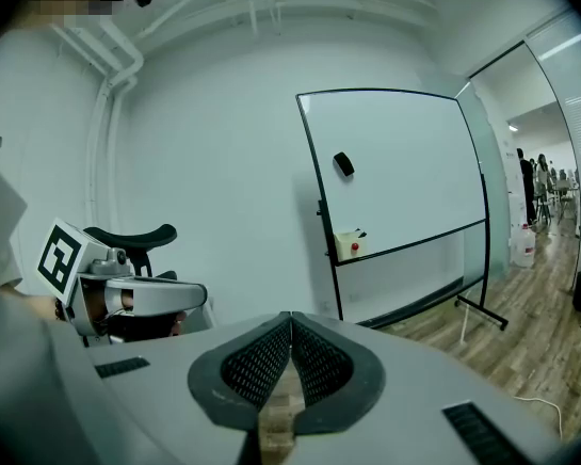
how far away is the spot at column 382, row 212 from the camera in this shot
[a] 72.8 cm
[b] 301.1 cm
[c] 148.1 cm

[a]

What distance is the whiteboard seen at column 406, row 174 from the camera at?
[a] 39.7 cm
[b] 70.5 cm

[b]

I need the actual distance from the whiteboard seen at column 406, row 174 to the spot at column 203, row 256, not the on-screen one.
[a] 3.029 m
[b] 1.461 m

[b]

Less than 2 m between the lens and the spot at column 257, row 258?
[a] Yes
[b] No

[a]

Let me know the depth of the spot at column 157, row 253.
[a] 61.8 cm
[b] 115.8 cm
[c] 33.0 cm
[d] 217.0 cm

[b]

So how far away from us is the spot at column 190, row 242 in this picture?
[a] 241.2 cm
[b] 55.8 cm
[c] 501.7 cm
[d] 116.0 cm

[d]

